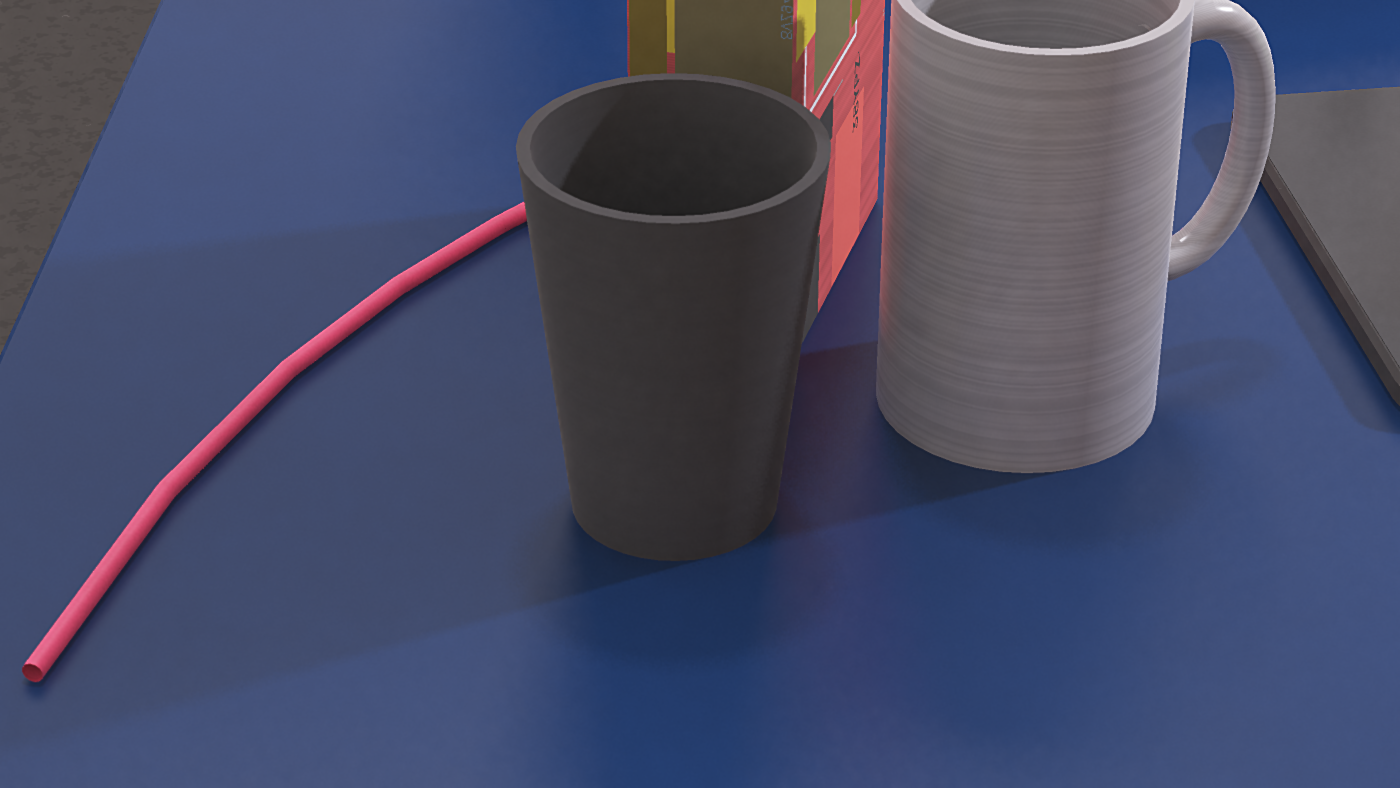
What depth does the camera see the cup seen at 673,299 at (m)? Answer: About 0.655 m from the camera.
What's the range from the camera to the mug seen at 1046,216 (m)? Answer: Depth: 0.694 m.
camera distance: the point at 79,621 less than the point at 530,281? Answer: Yes.
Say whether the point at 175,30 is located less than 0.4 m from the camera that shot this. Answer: No.
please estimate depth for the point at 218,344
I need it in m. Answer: Its depth is about 0.778 m.
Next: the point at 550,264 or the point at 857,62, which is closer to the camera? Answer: The point at 550,264 is closer to the camera.
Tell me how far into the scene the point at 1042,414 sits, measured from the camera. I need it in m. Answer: The point at 1042,414 sits about 0.723 m away.
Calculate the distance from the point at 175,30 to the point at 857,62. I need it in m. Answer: The distance is about 0.240 m.
